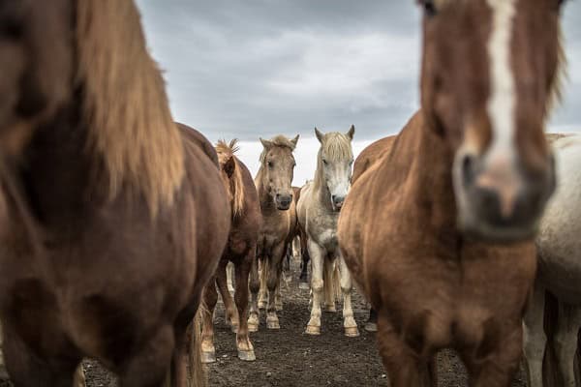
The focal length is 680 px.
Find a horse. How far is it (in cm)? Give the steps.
Pixel: (234, 253)
Edges: (215, 360), (236, 141)
Size in the image = sqrt((236 - 215)**2 + (360 - 141)**2) = 220 px
Real size ~ 154.0 cm
Distance from the camera = focal length * real size / size in the image = 680 * 154.0 / 220 = 476.0 cm
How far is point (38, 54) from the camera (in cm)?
226.3
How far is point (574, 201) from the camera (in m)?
3.08
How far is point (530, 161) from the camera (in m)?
2.12
